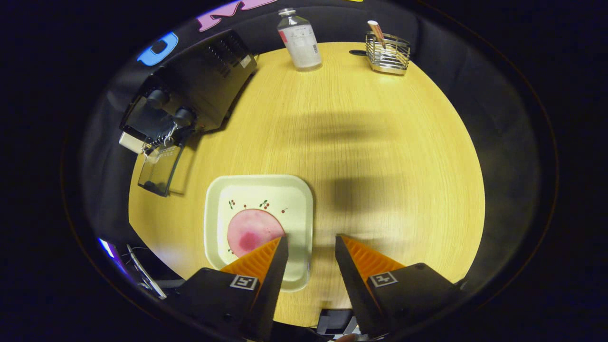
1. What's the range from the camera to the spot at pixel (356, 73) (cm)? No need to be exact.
Depth: 21 centimeters.
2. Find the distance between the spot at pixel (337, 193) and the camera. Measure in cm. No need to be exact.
It's 16 centimeters away.
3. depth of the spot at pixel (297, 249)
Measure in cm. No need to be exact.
16 centimeters.
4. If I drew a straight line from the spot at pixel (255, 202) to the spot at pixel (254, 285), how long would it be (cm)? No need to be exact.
14 centimeters
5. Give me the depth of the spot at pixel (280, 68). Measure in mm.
Close to 265 millimeters.
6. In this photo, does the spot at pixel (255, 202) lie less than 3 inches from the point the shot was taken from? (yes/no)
No
